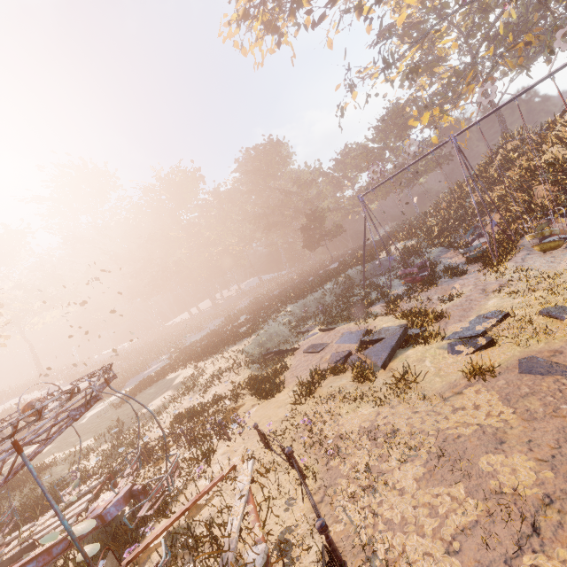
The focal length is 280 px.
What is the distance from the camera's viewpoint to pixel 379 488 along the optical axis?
4852 mm

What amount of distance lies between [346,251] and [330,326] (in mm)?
40080

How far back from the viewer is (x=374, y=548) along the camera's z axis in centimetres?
396

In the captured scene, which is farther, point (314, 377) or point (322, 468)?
point (314, 377)

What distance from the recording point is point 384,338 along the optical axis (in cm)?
1080

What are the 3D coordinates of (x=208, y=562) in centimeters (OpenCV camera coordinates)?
(-129, 479, 487)

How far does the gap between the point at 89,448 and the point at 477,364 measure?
58.2 ft

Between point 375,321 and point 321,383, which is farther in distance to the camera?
point 375,321

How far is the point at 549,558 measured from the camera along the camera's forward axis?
3080mm

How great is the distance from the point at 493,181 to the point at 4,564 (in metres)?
34.0

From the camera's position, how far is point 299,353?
49.4 ft

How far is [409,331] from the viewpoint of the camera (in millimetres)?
10562

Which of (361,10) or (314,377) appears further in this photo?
(361,10)

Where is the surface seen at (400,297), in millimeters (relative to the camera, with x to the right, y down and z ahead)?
(5962, 703, 14508)

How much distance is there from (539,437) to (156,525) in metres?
8.37

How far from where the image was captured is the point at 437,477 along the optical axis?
4.57 m

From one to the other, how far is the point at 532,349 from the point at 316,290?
19.0m

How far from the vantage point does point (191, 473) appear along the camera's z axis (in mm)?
8281

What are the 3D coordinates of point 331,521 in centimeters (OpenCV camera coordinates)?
(81, 399, 475)

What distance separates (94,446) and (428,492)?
1710 centimetres

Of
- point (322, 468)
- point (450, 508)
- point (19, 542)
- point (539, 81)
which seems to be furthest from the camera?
point (539, 81)

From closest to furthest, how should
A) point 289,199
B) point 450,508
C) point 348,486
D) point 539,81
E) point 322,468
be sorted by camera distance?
point 450,508 → point 348,486 → point 322,468 → point 539,81 → point 289,199

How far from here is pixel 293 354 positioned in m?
14.9
